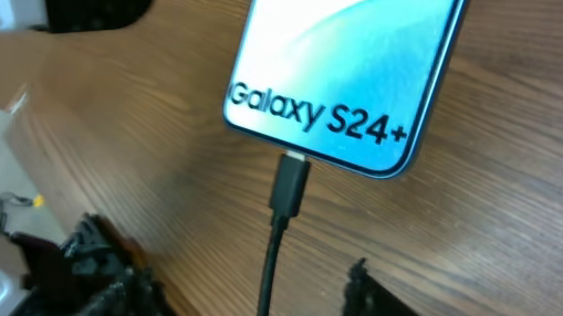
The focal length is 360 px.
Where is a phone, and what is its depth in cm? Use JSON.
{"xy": [353, 21], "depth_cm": 11.6}
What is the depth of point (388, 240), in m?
0.30
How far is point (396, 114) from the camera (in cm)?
10.9
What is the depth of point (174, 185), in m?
0.45
